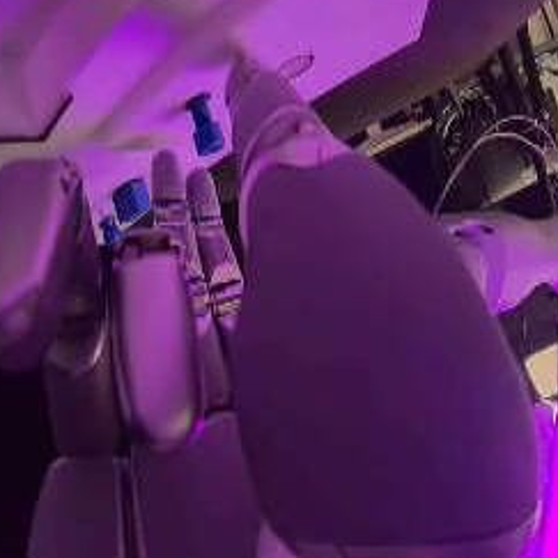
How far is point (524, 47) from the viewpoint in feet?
1.313

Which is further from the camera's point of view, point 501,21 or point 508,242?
point 508,242

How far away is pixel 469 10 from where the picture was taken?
172 millimetres

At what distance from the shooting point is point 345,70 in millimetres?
195

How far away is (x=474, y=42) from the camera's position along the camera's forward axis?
0.266 metres

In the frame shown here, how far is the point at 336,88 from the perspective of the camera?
0.227m

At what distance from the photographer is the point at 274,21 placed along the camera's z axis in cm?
10.0

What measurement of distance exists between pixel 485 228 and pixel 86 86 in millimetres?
408

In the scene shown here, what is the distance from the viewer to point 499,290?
335mm

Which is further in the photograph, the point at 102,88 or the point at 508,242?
the point at 508,242

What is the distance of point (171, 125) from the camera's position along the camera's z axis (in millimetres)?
137

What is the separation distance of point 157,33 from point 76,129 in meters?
0.049

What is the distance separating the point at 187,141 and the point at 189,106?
0.131ft

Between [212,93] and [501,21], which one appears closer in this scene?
[212,93]

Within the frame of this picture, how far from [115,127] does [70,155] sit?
23mm

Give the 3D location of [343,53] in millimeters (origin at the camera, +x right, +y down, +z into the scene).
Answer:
(39, -109, 164)

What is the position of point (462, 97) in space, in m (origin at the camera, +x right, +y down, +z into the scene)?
(0.754, -0.573, 1.027)

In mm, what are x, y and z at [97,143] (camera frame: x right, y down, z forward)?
(-81, -45, 117)

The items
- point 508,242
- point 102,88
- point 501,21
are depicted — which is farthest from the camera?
point 508,242

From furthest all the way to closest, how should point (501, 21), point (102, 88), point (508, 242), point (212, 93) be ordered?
point (508, 242)
point (501, 21)
point (212, 93)
point (102, 88)

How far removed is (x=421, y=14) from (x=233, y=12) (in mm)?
141

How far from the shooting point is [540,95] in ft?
1.343

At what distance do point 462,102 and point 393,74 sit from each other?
1081 mm
